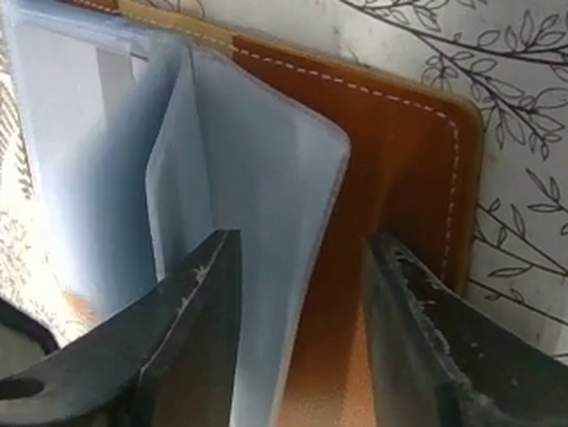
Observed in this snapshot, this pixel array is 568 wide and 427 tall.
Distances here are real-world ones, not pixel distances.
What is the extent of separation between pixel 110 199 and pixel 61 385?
13.0 centimetres

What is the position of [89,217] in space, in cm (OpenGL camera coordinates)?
(-5.3, -0.1, -21.3)

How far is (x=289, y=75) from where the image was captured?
0.501 ft

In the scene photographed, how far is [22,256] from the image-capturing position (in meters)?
0.308

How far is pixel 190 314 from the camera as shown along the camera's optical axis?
10.1cm

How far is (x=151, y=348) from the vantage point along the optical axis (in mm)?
89

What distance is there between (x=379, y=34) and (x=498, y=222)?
0.039 meters

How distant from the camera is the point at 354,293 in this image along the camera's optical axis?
0.540ft

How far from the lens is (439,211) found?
13.9cm

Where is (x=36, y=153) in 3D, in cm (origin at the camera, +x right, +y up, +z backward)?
(-7.6, 1.9, -23.6)

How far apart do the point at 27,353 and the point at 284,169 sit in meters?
0.062

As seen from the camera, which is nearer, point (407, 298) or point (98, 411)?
point (98, 411)

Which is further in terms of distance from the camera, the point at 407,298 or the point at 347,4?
the point at 347,4

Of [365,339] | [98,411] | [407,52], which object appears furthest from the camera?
[365,339]

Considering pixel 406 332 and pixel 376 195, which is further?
pixel 376 195

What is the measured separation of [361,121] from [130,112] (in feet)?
0.220

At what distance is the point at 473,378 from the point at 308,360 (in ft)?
0.363

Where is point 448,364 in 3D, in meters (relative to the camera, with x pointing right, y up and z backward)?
(0.017, -0.016, -0.082)

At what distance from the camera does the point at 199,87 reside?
0.564 feet

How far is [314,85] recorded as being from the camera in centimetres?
14.9

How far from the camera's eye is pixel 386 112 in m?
0.138

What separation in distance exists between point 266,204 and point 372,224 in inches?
1.05

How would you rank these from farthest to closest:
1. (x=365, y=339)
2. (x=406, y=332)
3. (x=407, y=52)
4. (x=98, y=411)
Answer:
(x=365, y=339), (x=407, y=52), (x=406, y=332), (x=98, y=411)
